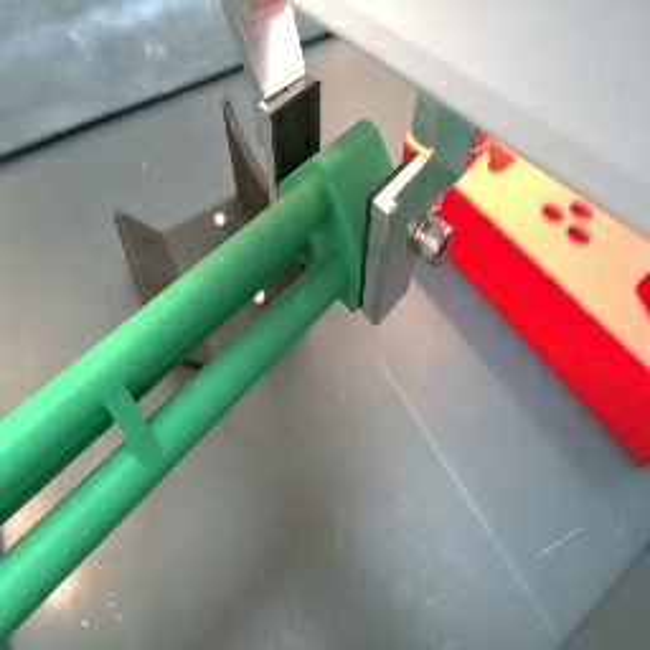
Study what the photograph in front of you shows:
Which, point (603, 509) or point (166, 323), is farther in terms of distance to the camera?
point (603, 509)

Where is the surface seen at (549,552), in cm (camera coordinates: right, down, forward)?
(12.9, 9.5, 21.8)

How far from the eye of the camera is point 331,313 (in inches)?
11.82

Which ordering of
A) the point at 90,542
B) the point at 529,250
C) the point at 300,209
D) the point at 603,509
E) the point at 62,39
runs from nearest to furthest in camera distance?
the point at 90,542 < the point at 300,209 < the point at 603,509 < the point at 529,250 < the point at 62,39

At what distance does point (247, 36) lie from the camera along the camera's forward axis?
0.12 metres

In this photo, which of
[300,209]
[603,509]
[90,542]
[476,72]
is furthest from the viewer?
[603,509]

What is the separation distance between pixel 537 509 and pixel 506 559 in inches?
1.25

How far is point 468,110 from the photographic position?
0.211 feet

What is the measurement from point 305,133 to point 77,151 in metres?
0.37

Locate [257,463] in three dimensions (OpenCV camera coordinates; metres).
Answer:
(-0.037, 0.065, 0.246)

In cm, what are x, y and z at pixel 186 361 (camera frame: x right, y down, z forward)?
(-8.4, 1.8, 25.5)

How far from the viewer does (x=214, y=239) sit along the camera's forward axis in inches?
12.94

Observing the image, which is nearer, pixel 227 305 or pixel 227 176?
pixel 227 305

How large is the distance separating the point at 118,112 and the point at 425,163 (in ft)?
1.42

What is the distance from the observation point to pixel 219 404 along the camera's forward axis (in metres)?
0.11

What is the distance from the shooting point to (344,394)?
0.27 meters

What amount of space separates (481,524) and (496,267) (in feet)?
0.44

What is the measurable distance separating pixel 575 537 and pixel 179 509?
229 millimetres

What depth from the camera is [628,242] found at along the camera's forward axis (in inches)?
10.16

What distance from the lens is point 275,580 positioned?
0.21 meters

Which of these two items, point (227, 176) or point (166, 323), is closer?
point (166, 323)

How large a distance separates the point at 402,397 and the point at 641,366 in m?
0.13

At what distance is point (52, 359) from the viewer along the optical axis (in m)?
0.29
